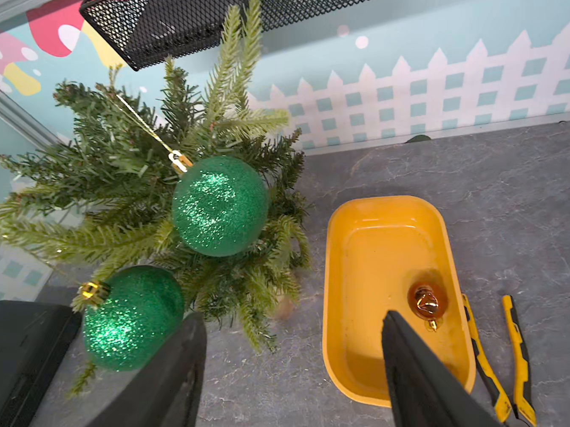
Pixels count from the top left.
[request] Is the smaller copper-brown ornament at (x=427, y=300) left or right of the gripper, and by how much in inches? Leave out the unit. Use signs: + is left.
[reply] -6.4
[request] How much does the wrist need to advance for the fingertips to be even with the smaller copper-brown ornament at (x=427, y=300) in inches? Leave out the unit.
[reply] 7.8
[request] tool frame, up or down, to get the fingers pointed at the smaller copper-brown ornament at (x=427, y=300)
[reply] down
